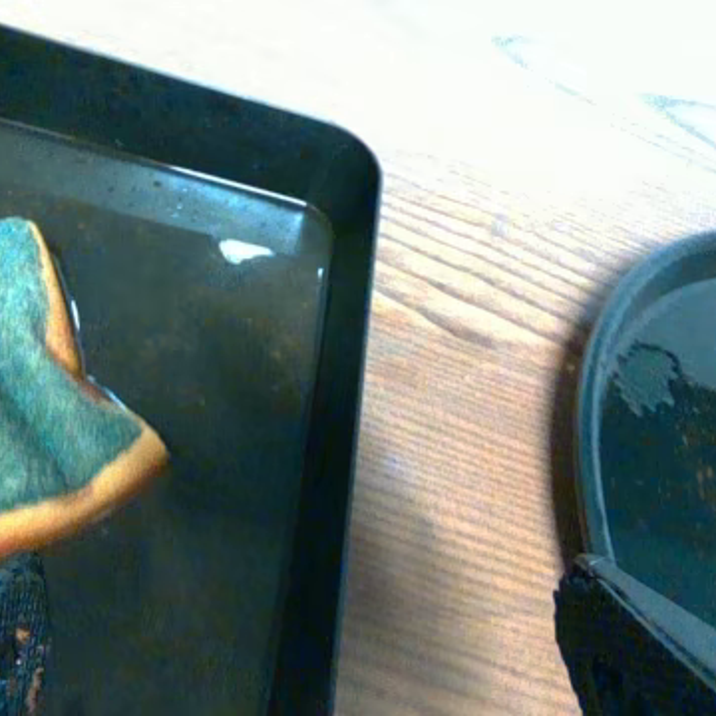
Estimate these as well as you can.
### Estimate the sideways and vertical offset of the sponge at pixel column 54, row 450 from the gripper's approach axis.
Left 2.5 inches; down 0.8 inches

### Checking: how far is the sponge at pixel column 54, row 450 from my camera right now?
6.5 inches

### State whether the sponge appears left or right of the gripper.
Left

